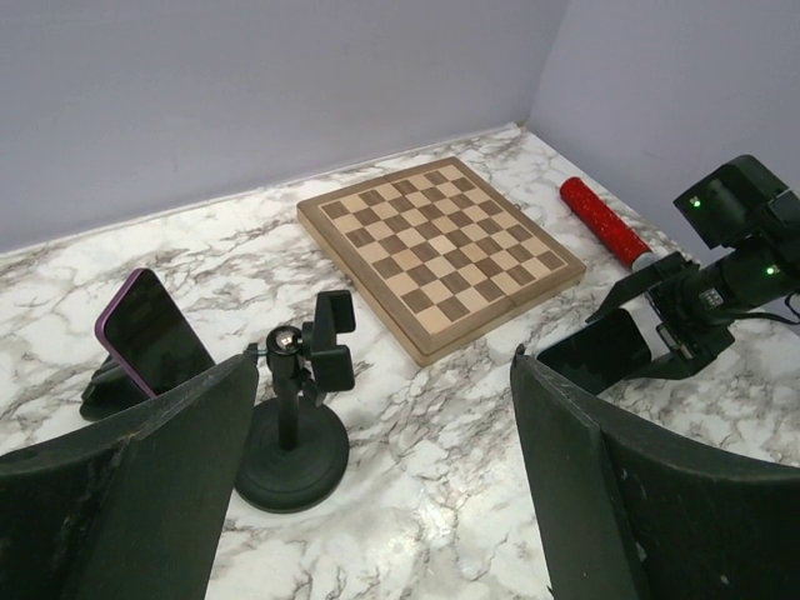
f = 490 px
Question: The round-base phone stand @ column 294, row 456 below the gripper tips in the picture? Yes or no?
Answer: Yes

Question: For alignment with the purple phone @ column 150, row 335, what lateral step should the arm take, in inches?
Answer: Left by 7.7 inches

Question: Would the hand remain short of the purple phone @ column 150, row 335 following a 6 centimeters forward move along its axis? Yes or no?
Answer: Yes

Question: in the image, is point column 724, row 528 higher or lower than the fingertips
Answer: Lower

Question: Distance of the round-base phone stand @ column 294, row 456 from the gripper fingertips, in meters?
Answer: Around 0.328 meters

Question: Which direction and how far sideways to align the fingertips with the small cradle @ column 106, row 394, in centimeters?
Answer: Left by 27.1 centimeters

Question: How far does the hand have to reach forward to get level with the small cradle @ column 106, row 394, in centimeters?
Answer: Around 14.7 centimeters

